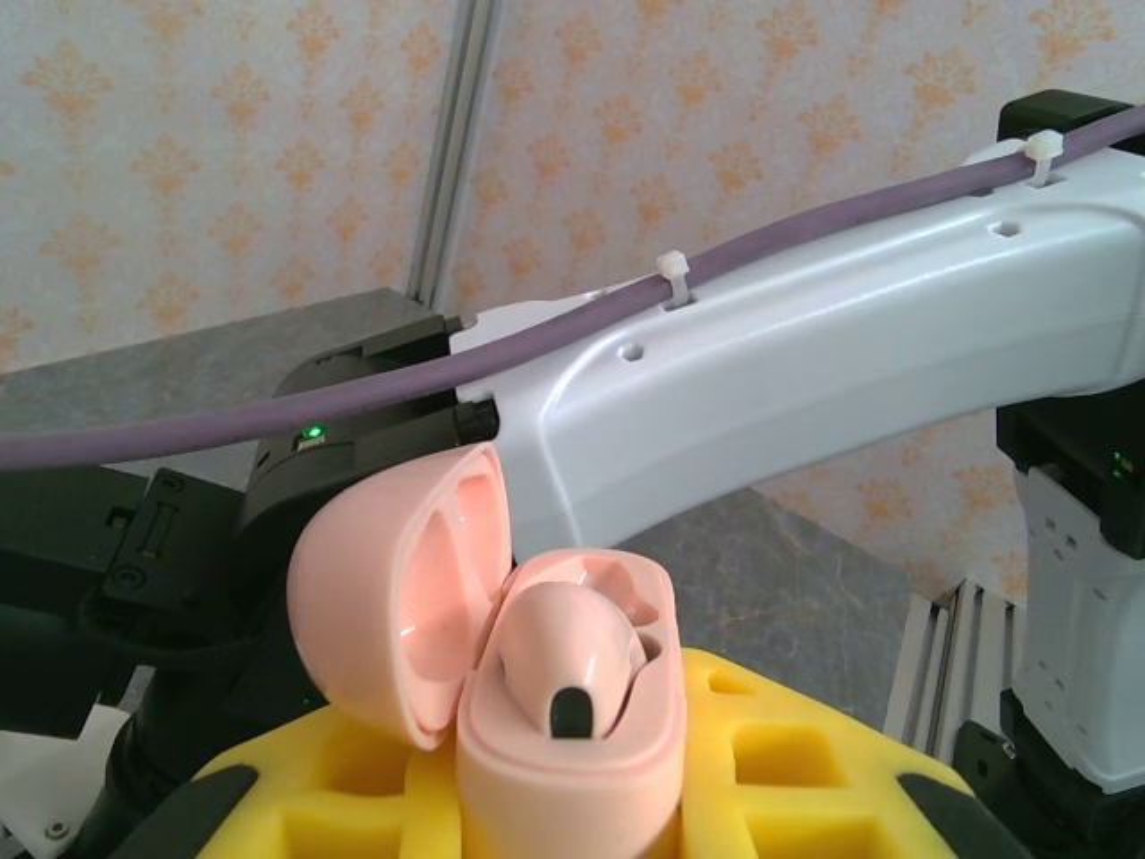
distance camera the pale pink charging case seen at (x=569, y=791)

That's 5.3 centimetres.

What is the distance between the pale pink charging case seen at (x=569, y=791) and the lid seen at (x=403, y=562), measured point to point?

Close to 2.2 centimetres.

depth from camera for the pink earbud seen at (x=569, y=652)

Its depth is about 5.8 centimetres.

